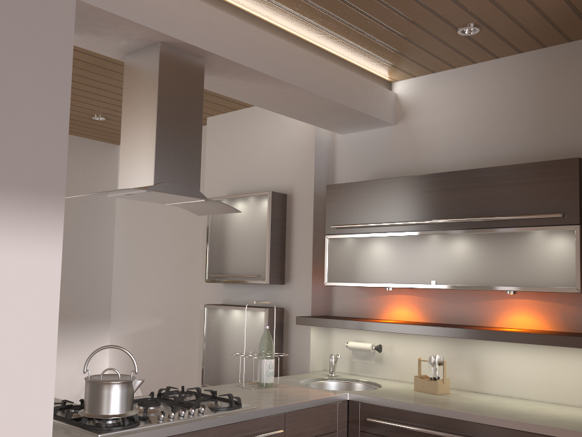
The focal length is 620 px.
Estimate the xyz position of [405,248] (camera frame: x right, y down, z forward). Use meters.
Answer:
(0.61, 0.16, 3.32)

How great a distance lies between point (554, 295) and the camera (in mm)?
3106

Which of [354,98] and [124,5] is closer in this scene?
[124,5]

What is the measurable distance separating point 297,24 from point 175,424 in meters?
1.91

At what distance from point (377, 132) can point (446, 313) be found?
119 cm

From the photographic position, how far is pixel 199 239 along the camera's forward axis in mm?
4858

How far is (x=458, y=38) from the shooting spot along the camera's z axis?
3160 millimetres

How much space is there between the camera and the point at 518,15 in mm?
2892

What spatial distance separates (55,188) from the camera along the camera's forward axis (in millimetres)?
2070

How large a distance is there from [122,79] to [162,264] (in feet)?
5.85

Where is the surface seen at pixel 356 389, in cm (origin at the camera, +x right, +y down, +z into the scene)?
(38, 100, 360)

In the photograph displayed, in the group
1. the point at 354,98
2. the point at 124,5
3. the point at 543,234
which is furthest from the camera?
the point at 354,98

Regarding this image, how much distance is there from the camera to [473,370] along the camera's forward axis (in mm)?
3329

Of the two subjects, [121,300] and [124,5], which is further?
[121,300]

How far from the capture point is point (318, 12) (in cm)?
288

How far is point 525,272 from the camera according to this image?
2904mm

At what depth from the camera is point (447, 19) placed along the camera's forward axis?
2.94m

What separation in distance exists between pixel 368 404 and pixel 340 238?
970 millimetres

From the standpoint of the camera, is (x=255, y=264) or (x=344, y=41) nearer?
(x=344, y=41)

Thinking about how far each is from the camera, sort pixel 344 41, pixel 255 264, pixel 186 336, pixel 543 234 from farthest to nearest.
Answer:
pixel 186 336
pixel 255 264
pixel 344 41
pixel 543 234

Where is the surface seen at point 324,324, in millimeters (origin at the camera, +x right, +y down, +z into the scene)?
(194, 624, 3624)

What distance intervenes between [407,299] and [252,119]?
1.69 m

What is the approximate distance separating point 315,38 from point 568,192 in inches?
55.8
